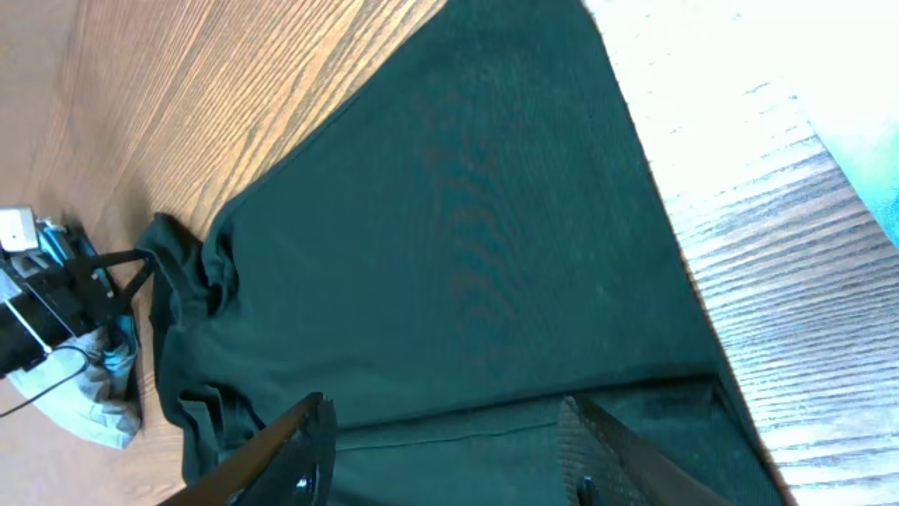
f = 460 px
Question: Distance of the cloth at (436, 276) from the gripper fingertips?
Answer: 18.7cm

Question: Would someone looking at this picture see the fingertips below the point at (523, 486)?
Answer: no

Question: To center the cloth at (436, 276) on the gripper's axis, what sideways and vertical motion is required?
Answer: left by 0.7cm / down by 5.9cm

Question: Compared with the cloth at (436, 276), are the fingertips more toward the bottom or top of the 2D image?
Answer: bottom

